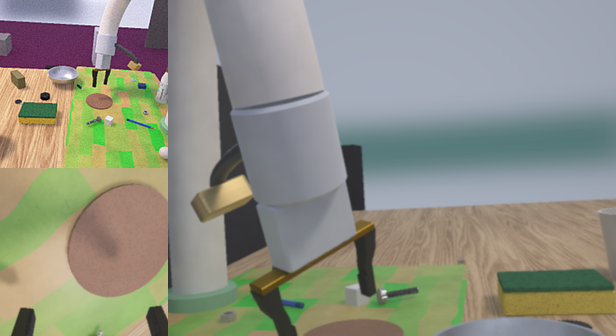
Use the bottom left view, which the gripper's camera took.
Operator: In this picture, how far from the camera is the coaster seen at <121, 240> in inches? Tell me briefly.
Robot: The coaster seen at <121, 240> sits about 6.1 in away.
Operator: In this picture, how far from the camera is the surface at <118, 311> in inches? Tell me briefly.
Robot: The surface at <118, 311> sits about 7.8 in away.
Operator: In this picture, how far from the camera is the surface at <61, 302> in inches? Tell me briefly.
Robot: The surface at <61, 302> sits about 6.7 in away.
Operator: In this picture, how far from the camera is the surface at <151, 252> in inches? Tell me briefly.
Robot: The surface at <151, 252> sits about 6.8 in away.
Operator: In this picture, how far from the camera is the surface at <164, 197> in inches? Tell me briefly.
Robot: The surface at <164, 197> sits about 6.2 in away.
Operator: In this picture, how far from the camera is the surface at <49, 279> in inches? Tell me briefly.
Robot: The surface at <49, 279> sits about 6.1 in away.
